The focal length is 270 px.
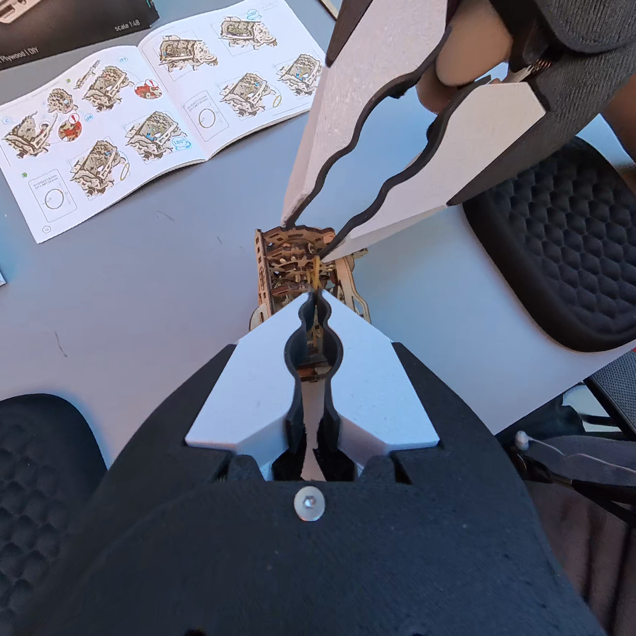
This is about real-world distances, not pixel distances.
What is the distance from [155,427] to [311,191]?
107 millimetres

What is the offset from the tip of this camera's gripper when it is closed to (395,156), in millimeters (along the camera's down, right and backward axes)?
(-131, 70, -89)

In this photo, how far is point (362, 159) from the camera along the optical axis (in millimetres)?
240

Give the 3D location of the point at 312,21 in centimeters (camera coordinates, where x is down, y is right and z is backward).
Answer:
(-29.6, -0.6, -26.6)

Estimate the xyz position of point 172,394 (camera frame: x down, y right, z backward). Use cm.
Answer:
(2.2, -4.2, -7.7)

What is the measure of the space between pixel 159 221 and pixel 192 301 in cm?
7.6

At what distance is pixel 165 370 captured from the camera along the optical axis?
0.201 m

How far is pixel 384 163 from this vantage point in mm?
240

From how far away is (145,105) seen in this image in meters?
0.235

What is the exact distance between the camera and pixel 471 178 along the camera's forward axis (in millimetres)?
108

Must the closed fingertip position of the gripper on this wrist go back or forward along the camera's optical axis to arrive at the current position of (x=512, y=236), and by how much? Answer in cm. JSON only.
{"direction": "forward", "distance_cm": 5.6}

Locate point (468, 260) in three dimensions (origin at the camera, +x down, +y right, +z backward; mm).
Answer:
(-49, 127, -225)

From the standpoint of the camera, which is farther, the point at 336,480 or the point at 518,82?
the point at 336,480

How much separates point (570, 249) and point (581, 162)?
0.081 meters

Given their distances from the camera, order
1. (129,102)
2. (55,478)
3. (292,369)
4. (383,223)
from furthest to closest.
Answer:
(129,102), (55,478), (383,223), (292,369)

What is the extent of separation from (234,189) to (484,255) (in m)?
0.221

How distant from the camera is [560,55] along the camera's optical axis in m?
0.089

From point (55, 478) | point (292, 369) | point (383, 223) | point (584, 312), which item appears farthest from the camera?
point (584, 312)

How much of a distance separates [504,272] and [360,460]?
21.9cm

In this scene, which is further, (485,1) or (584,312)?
(584,312)

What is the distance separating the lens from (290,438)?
0.074 metres

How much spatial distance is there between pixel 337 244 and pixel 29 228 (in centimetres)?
26.2

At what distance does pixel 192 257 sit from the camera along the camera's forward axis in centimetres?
21.8

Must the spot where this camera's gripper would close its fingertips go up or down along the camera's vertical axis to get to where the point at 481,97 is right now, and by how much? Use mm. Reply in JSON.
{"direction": "up", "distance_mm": 64}

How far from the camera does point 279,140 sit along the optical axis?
0.241 meters

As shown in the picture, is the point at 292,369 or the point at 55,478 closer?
the point at 292,369

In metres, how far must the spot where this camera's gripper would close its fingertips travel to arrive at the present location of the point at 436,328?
0.115
